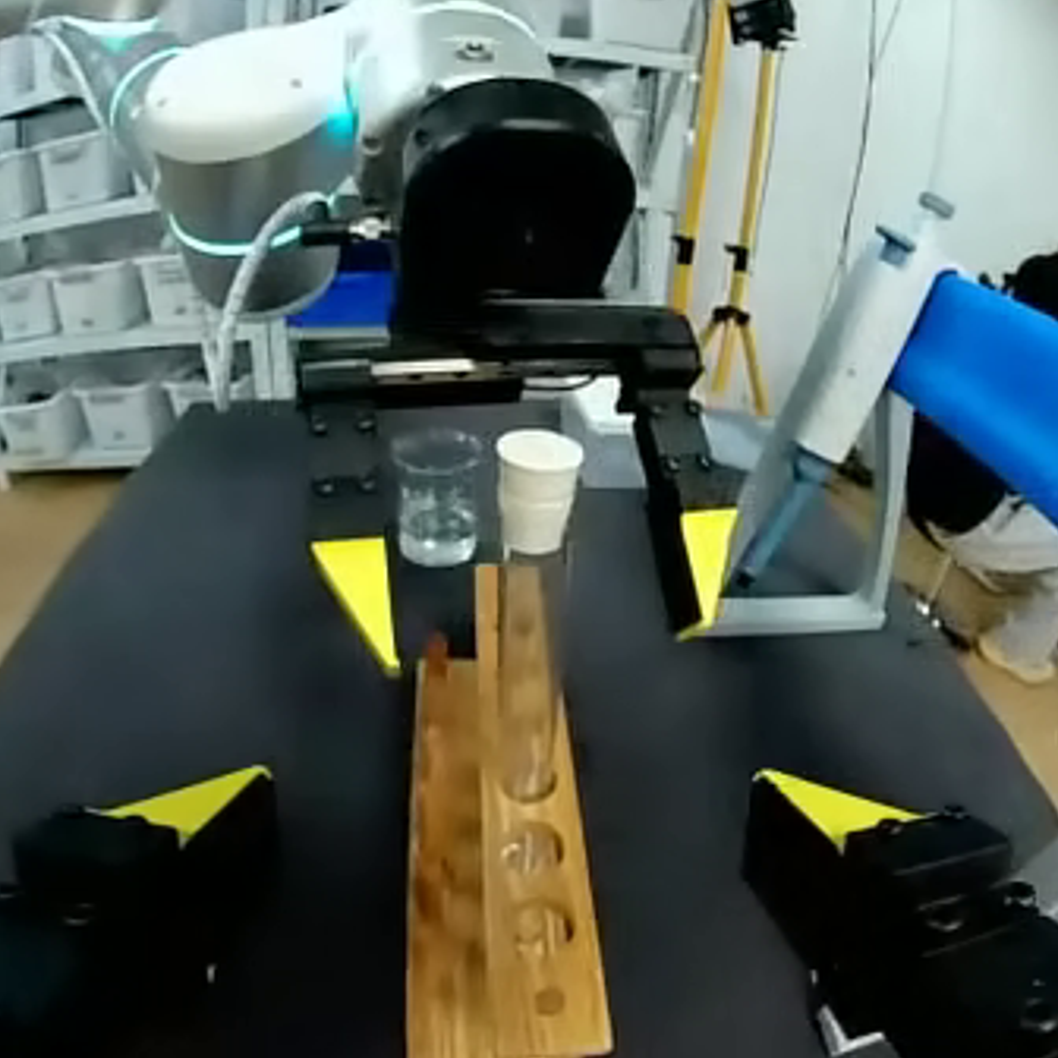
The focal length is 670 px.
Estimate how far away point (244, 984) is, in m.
0.224
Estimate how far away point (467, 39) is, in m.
0.218
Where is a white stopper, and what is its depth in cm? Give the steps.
Pixel: (536, 458)
Edge pixels: (541, 432), (541, 552)
Apparent size = 552 - 432 = 120 px
Real size ≈ 3.0 cm
Depth = focal length * real size / apparent size = 670 * 3.0 / 120 = 16.8 cm
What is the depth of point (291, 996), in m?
0.223
